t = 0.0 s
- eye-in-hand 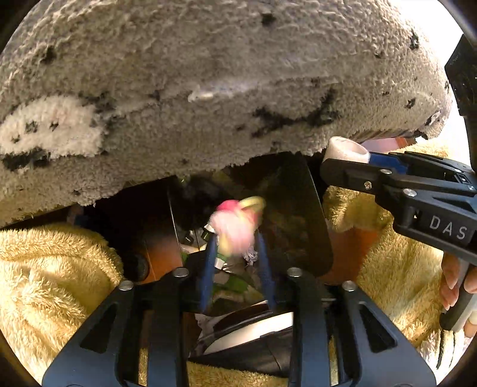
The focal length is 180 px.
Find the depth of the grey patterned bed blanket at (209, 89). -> From the look of it, the grey patterned bed blanket at (209, 89) is 8.8 centimeters from the camera.
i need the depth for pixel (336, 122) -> From the look of it, pixel (336, 122) is 15.4 centimeters from the camera.
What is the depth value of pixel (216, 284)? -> Relative to the camera, pixel (216, 284) sits at a depth of 36.3 centimeters.
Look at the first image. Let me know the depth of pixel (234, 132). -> The z-distance from the camera to pixel (234, 132) is 13.5 centimeters.
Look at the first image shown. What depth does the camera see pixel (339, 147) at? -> Pixel (339, 147) sits 11.2 centimeters from the camera.
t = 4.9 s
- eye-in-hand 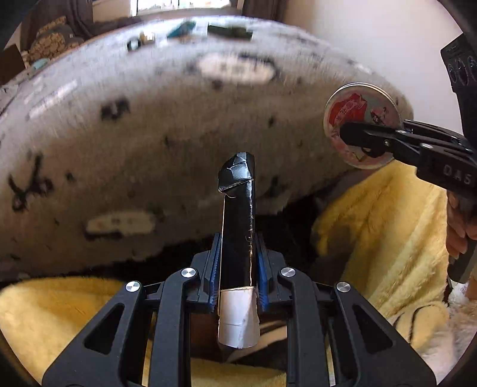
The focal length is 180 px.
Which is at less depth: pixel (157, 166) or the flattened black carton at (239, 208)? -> Looking at pixel (157, 166) and the flattened black carton at (239, 208), the camera sits closer to the flattened black carton at (239, 208).
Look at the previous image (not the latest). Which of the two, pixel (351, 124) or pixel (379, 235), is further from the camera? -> For pixel (351, 124) versus pixel (379, 235), the deeper object is pixel (379, 235).
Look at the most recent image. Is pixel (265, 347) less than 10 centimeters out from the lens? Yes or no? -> No
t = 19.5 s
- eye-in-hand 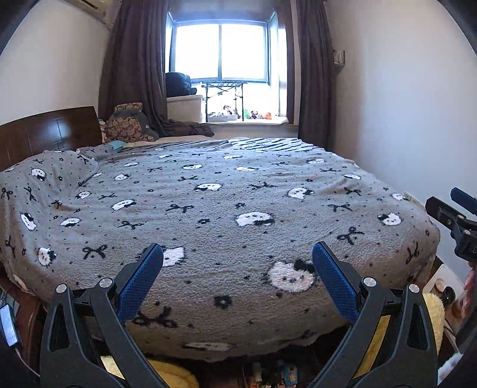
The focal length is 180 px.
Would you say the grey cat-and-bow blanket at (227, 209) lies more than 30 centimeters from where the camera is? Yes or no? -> Yes
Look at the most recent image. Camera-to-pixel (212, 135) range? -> The estimated depth of pixel (212, 135) from the camera is 178.0 centimeters.
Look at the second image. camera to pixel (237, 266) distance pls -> Pixel (237, 266) is at a depth of 9.3 centimeters.
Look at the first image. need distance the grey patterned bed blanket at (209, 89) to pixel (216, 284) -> The real-world distance between the grey patterned bed blanket at (209, 89) and pixel (216, 284) is approximately 37.8 centimeters.
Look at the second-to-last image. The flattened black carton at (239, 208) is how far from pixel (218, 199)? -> From pixel (218, 199) to the flattened black carton at (239, 208) it is 10.8 centimeters.
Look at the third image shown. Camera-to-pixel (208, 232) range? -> The distance between the lens and pixel (208, 232) is 40.8 centimeters.
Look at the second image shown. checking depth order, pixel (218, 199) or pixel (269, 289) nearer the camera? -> Between pixel (269, 289) and pixel (218, 199), the nearer to the camera turns out to be pixel (269, 289).
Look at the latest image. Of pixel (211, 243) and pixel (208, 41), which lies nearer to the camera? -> For pixel (211, 243) versus pixel (208, 41), closer to the camera is pixel (211, 243).
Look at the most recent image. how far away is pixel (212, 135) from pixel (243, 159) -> The vector from pixel (243, 159) to pixel (212, 135) has a length of 100.1 centimeters.
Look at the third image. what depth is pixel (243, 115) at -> The camera sees pixel (243, 115) at a depth of 239.9 centimeters.
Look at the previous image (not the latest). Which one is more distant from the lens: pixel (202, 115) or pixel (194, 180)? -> In terms of distance to the camera, between pixel (202, 115) and pixel (194, 180) the larger belongs to pixel (194, 180).
